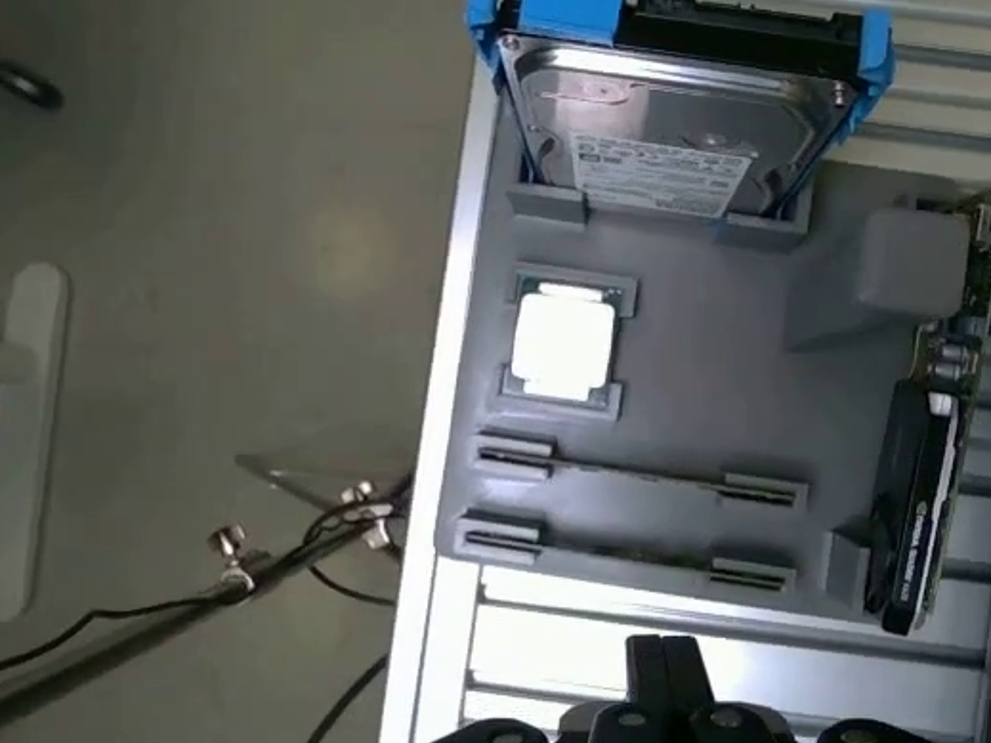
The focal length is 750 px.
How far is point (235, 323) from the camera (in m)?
1.23
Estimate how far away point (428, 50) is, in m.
1.25
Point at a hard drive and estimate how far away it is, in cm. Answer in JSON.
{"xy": [665, 104], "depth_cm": 21.6}
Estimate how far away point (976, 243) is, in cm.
26.2
